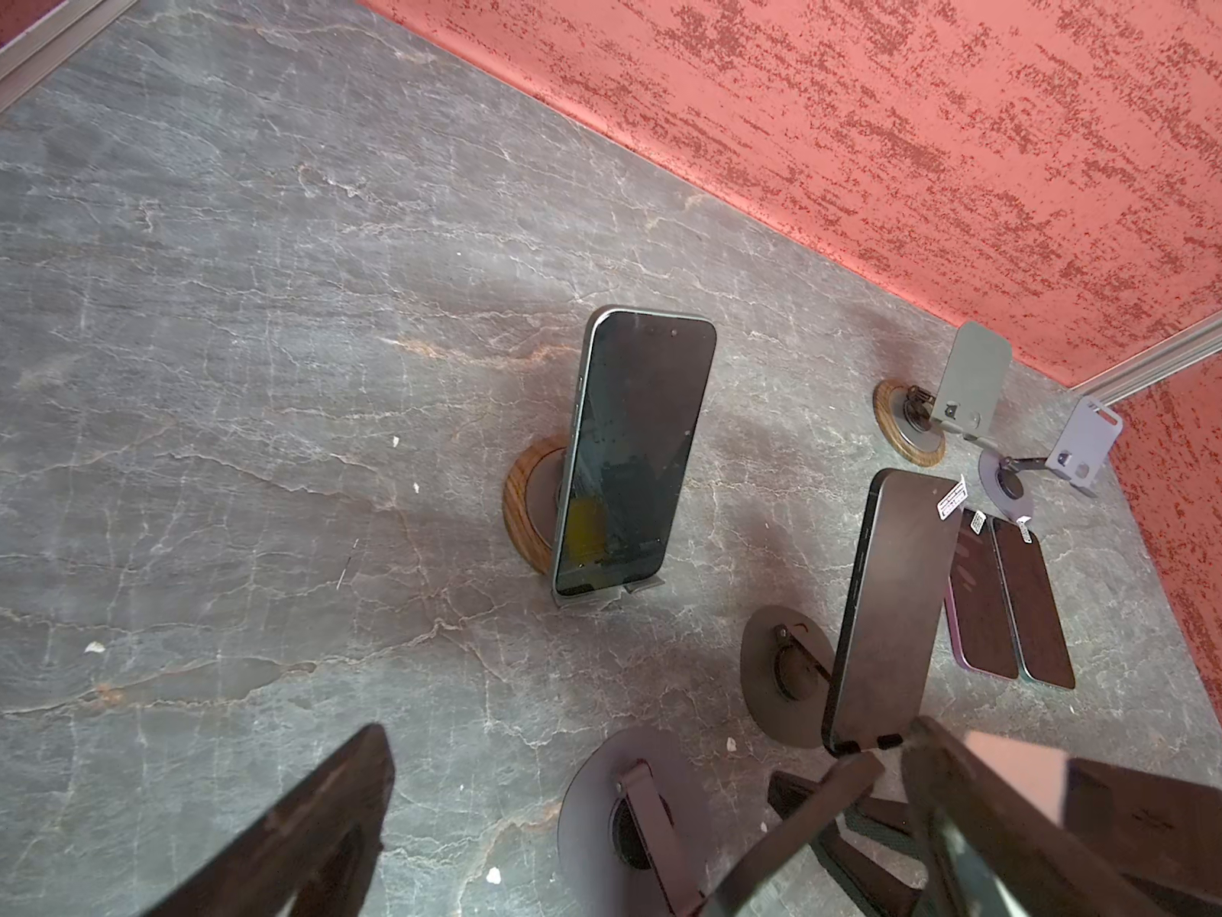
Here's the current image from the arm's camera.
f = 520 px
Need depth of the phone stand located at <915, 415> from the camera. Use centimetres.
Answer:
53.1
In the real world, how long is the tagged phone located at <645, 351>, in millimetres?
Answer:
144
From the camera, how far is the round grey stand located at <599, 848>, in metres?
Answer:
0.259
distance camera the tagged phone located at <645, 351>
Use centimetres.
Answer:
23.9
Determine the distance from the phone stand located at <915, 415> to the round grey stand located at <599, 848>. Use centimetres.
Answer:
46.2
